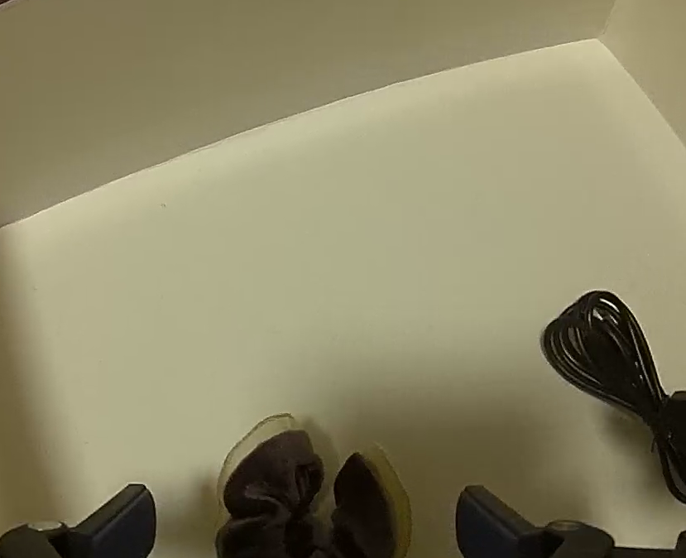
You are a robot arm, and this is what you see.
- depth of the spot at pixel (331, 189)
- Around 10.0in
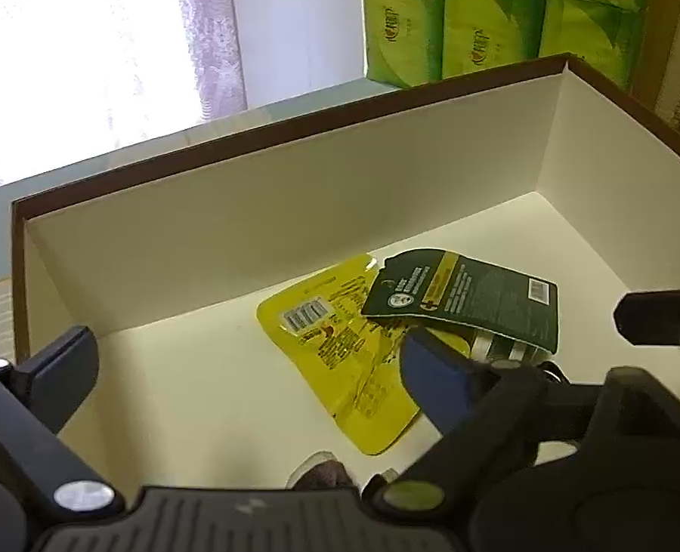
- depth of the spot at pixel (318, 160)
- Around 11.7in
